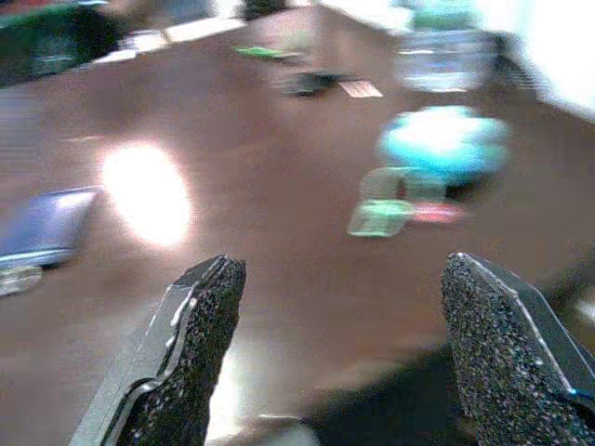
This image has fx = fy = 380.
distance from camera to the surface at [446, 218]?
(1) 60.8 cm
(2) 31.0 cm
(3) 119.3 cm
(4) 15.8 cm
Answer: 2
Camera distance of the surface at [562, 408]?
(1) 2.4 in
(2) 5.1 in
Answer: 1
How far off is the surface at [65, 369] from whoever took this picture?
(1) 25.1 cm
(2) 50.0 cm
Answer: 1
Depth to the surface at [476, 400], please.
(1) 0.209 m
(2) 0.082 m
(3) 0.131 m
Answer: 2
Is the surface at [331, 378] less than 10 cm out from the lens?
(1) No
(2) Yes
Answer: 1
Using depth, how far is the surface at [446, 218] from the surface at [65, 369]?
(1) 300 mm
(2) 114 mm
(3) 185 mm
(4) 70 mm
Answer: 1
